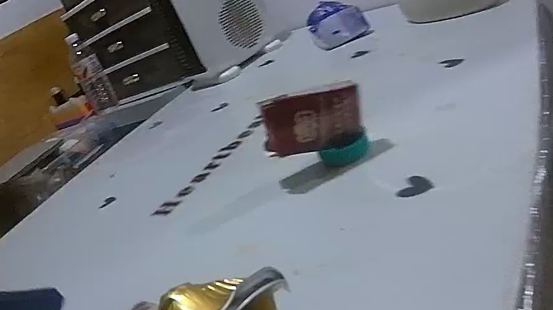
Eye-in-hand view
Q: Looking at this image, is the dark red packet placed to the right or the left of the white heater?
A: right
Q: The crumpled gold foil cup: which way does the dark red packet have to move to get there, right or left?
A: left
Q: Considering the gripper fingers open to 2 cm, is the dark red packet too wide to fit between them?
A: yes
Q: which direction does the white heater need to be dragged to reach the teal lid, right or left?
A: right
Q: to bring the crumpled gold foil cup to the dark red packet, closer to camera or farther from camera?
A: farther
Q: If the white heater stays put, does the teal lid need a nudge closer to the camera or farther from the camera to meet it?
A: farther
